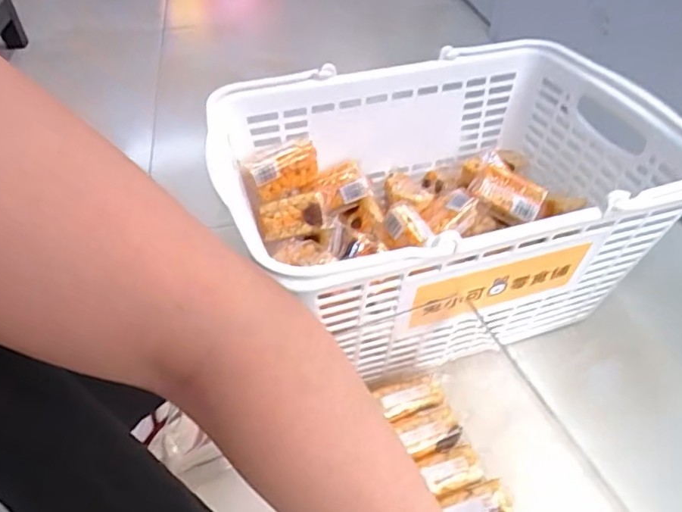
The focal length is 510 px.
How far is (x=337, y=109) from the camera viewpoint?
1.964 feet

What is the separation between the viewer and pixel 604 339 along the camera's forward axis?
59.8cm

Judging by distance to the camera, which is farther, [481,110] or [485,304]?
[481,110]

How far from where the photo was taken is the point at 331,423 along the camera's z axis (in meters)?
0.20

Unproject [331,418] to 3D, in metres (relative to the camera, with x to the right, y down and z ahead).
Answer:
(-0.004, 0.062, 0.197)

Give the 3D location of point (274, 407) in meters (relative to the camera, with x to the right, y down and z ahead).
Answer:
(-0.024, 0.055, 0.185)

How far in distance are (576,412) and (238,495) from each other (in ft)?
1.23

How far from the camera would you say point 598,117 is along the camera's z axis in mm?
574

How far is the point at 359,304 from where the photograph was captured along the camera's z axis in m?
0.42

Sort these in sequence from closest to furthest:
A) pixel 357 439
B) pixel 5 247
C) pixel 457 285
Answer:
pixel 5 247, pixel 357 439, pixel 457 285

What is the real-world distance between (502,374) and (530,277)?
10.9cm

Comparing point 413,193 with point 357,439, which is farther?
point 413,193

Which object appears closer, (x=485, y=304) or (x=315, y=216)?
(x=485, y=304)

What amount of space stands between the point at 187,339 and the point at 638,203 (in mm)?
399

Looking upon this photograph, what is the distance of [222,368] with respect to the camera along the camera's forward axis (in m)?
0.18

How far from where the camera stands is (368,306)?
0.43 meters

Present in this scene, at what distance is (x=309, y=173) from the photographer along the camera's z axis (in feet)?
1.97

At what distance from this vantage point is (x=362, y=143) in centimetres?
63.7

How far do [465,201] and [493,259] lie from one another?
0.488 feet

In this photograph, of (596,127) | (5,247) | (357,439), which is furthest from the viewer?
(596,127)

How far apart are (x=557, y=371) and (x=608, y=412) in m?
0.07

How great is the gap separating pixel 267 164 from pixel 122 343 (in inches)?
16.58

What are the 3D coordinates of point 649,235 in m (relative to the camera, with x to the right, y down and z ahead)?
(0.291, -0.020, 0.488)
